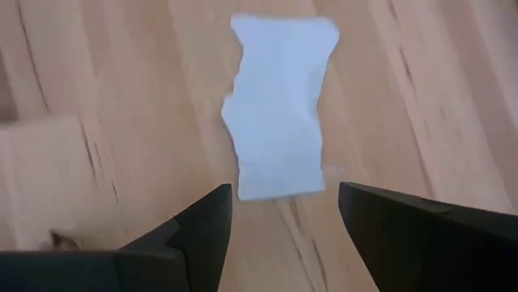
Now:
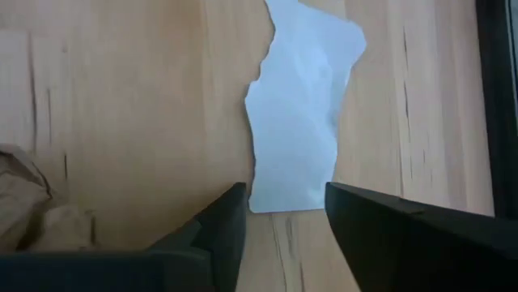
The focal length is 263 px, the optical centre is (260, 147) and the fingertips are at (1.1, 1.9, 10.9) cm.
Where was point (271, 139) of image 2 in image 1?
[253, 139]
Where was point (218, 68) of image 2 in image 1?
[199, 93]
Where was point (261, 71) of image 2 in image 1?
[234, 85]
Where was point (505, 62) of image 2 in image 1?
out of view
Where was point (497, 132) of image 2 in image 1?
out of view
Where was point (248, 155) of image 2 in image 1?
[231, 155]
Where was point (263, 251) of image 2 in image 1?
[271, 230]
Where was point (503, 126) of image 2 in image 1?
out of view
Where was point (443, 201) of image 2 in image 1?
[487, 167]
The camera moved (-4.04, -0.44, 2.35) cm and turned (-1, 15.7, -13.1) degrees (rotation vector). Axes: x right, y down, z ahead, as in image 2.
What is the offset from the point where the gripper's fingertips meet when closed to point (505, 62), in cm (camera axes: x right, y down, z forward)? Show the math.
Match in image 1: out of view, so can't triangulate
Depth by eye ≈ 23.9 cm
Right of the camera ≈ 22.6 cm
Down from the camera ≈ -7.8 cm
Offset = (right, down, depth) - fingertips = (22.6, -7.8, 23.9) - (1.1, 1.9, 10.9) = (21.5, -9.7, 13.0) cm
Would closing now pinch that exact spot? no
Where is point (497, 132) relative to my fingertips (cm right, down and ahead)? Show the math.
Match in image 1: out of view, so can't triangulate
Depth by eye ≈ 23.8 cm
Right of the camera ≈ 21.8 cm
Down from the camera ≈ -1.4 cm
Offset = (right, down, depth) - fingertips = (21.8, -1.4, 23.8) - (1.1, 1.9, 10.9) = (20.7, -3.3, 12.9) cm
Would closing now pinch that exact spot? no
